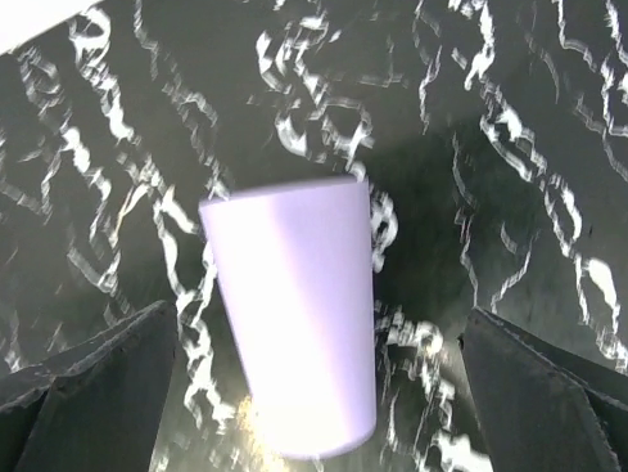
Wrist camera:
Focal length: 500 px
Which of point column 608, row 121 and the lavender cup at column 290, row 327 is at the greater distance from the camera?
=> Point column 608, row 121
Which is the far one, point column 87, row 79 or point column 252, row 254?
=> Point column 87, row 79
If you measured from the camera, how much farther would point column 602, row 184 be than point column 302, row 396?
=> 43 millimetres
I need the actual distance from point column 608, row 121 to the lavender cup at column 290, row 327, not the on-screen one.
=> 209 millimetres
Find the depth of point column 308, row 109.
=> 305 millimetres
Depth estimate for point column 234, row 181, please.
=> 312 millimetres
